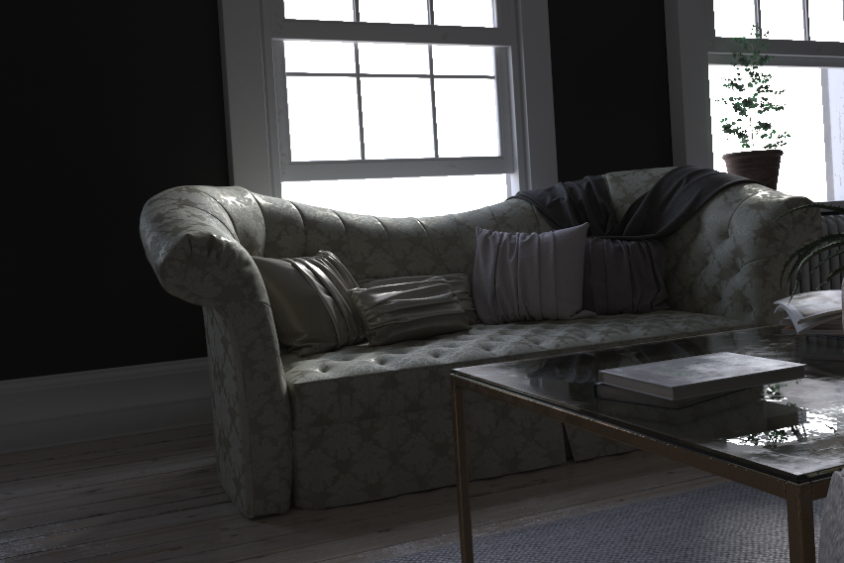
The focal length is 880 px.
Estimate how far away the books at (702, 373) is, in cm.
163.3
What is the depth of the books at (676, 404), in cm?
169.5
